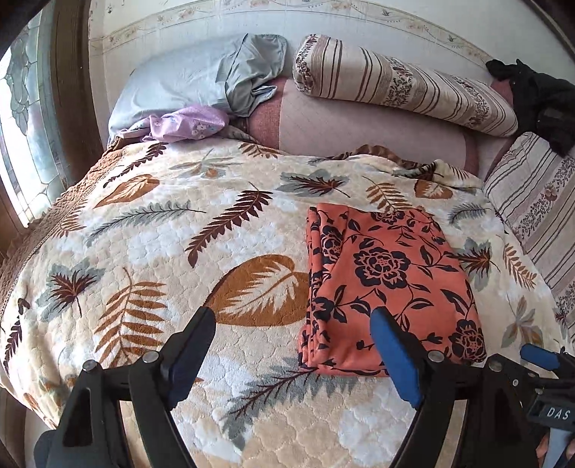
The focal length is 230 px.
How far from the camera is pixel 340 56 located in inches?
17.11

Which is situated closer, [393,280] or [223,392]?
[223,392]

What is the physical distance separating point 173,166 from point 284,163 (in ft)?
0.926

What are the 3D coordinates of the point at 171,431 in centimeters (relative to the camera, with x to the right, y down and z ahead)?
(-3.1, 5.1, 3.9)

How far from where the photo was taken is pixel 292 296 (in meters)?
0.281

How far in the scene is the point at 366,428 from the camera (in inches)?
6.22

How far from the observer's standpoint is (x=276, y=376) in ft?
0.665

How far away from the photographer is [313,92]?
0.540 m

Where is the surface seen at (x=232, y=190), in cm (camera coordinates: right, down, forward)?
(-10.8, -8.6, 44.4)

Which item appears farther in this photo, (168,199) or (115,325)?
(168,199)

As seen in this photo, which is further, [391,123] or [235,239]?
[391,123]

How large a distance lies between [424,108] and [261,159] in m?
0.480

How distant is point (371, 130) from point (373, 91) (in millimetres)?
126

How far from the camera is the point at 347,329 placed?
210 millimetres

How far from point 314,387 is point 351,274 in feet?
0.433

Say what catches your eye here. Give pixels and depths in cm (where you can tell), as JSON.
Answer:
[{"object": "striped pillow", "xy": [548, 210]}, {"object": "pale blue pillow", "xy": [171, 86], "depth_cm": 58.2}, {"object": "lilac garment", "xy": [186, 123], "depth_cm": 52.7}, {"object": "leaf-patterned blanket", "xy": [159, 252], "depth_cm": 31.8}, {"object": "striped bolster", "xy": [401, 86], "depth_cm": 44.8}, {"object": "window", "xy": [23, 119]}]

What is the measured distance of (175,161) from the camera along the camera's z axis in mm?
538

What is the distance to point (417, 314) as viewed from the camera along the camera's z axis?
217 millimetres
